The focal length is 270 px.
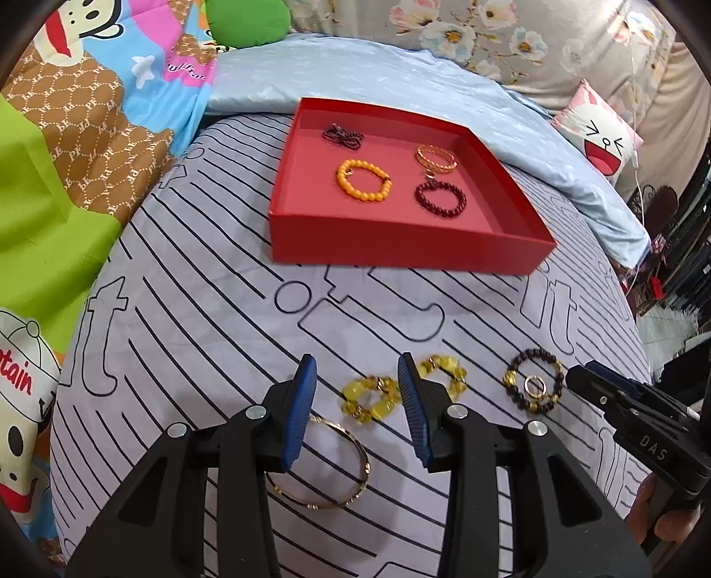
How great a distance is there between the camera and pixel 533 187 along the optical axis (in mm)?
371

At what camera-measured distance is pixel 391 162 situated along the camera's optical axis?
0.303m

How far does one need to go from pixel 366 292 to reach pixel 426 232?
0.060m

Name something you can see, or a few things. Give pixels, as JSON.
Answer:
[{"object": "face pillow", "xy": [597, 133]}]

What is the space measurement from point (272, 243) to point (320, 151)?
0.577 feet

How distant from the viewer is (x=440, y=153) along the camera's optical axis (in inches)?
13.40

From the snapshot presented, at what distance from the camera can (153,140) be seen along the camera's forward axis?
0.752ft

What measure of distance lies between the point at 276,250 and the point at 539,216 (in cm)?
24.0

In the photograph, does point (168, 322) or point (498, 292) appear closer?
point (168, 322)

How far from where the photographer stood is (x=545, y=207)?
340 mm

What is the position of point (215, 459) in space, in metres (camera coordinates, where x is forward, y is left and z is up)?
(0.063, 0.042, -0.051)

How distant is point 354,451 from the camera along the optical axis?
0.138 m

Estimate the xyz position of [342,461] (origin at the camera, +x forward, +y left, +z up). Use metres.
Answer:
(0.133, 0.008, -0.098)

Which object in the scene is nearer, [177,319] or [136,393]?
[136,393]

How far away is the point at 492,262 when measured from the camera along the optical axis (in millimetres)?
212

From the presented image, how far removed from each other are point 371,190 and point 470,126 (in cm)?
26.8

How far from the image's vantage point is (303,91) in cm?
31.7

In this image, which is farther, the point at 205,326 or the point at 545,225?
the point at 545,225
